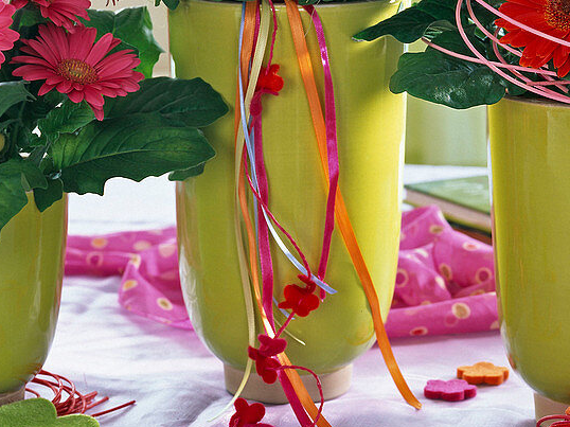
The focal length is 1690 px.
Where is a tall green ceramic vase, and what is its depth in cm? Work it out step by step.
Location: (292, 185)
Endpoints: (283, 399), (318, 7)
Size in pixels = sqrt((318 - 283)^2 + (399 - 7)^2) = 394 px
Real size: about 22.1 cm
Depth = focal length * real size / size in pixels = 1690 * 22.1 / 394 = 94.8 cm
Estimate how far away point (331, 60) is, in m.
0.93
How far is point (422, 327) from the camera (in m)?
1.08
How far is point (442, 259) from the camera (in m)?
1.17
